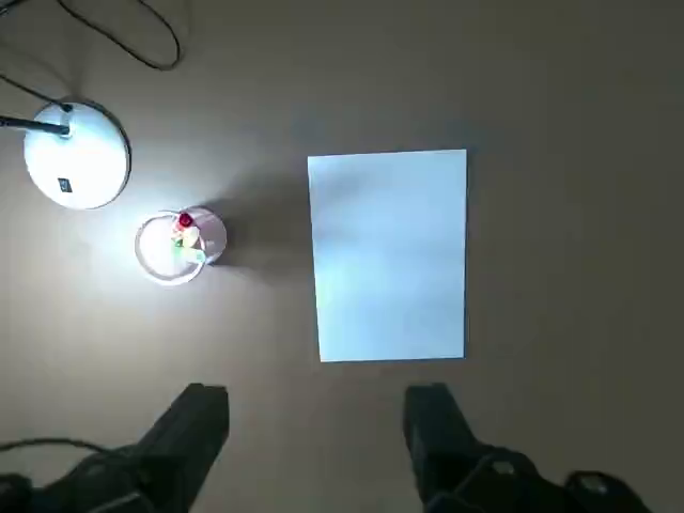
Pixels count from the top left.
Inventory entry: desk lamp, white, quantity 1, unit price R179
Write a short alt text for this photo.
A top-down view of a lit lamp, a cup with small colourful items and a pale sheet on a plain surface, with dark gripper parts below.
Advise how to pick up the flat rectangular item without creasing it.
Lift it gently by one edge.
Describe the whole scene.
A plain greyish-brown surface is seen from above, brightly lit on the left by a lamp with a round white part. A light-coloured cup holding small colourful items casts a shadow toward a pale rectangular sheet. Two dark gripper fingers reach in from the bottom edge.
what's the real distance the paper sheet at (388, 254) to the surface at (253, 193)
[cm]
20.3 cm.
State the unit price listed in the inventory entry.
R179
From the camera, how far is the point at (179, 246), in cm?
51.0 cm.
